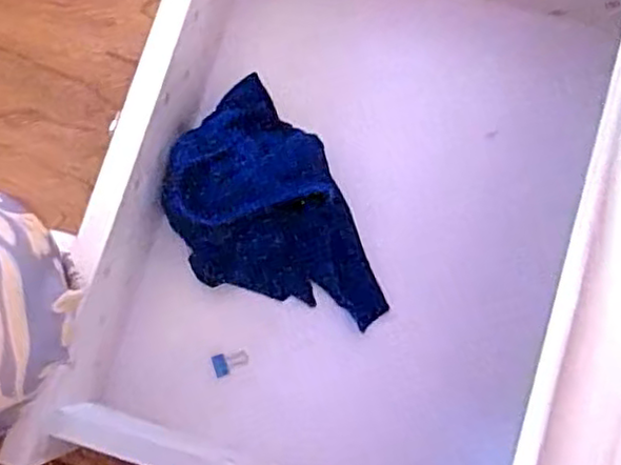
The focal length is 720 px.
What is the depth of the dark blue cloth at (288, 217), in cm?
50.4
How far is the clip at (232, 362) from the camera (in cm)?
51.6
